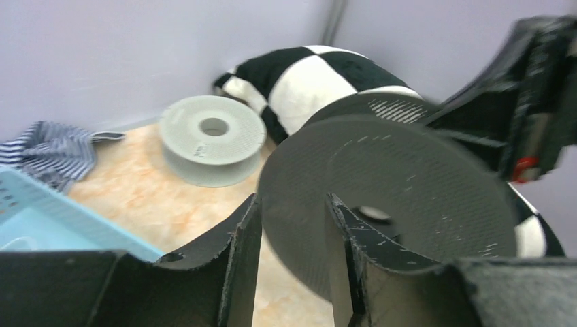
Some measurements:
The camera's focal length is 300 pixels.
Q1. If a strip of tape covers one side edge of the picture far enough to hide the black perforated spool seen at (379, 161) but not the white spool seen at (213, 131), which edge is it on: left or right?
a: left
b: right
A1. b: right

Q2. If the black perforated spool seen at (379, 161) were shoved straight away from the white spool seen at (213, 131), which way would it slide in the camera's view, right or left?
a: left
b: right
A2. b: right

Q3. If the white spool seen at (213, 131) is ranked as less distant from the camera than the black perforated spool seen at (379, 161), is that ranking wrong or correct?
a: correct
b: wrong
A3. b: wrong

